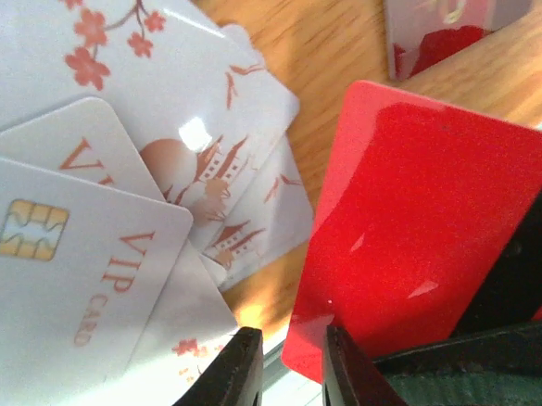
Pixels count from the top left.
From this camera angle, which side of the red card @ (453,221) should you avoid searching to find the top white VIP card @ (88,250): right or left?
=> Right.
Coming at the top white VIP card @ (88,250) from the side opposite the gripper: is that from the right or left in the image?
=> Left.
